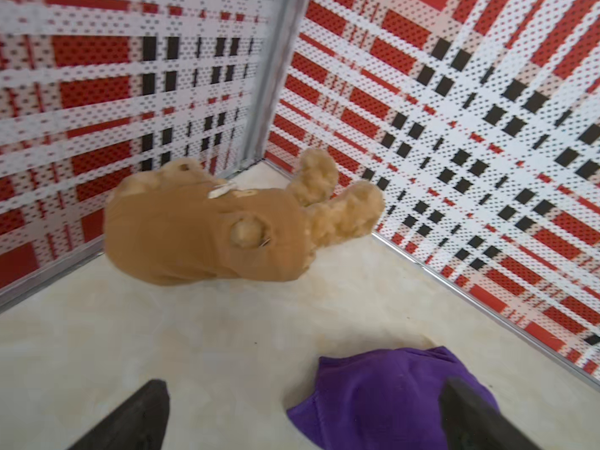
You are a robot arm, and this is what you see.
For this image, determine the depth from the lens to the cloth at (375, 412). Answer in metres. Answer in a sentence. The camera sees the cloth at (375, 412) at a depth of 0.247 m.
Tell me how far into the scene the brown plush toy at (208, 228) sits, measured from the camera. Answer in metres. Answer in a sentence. The depth of the brown plush toy at (208, 228) is 0.265 m.
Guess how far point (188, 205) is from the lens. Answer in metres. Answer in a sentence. Relative to the camera, point (188, 205) sits at a depth of 0.268 m.
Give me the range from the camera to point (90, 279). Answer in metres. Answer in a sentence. Seen from the camera, point (90, 279) lies at a depth of 0.285 m.
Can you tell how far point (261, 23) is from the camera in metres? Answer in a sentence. The camera sees point (261, 23) at a depth of 0.436 m.
